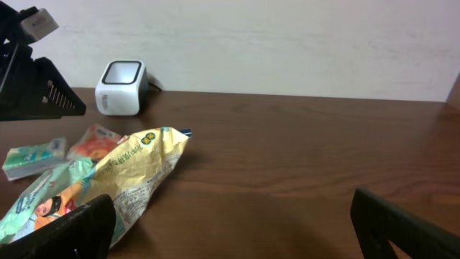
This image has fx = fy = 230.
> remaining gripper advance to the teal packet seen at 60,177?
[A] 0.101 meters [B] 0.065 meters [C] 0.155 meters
C
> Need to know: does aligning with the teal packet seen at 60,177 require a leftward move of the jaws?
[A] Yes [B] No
A
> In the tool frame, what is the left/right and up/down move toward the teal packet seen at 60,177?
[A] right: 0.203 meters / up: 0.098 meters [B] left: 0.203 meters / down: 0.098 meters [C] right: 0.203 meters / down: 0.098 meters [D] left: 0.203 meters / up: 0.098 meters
B
